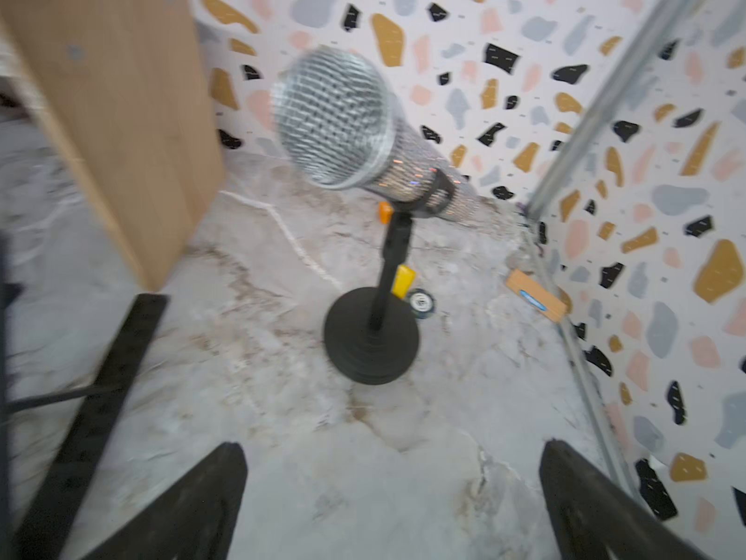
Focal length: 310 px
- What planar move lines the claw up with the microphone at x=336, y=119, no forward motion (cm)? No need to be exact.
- Go 2 centimetres left and 8 centimetres up.
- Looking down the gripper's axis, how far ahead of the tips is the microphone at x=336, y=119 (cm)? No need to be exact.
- 7 centimetres.
